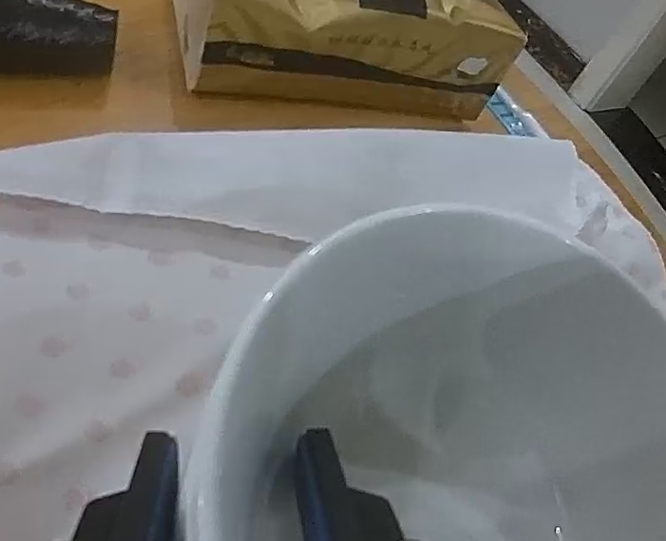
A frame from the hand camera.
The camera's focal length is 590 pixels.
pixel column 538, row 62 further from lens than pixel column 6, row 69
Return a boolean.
true
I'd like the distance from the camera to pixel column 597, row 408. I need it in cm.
Roughly 15.3 cm from the viewpoint.
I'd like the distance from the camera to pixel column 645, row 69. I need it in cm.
It's roughly 142.1 cm from the lens.
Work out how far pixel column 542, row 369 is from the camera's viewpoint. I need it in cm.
It's 15.8 cm away.
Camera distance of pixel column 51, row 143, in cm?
18.9 cm.
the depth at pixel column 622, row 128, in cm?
Approximately 147.0 cm.
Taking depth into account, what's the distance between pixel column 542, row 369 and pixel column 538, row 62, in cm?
It's about 155.1 cm.
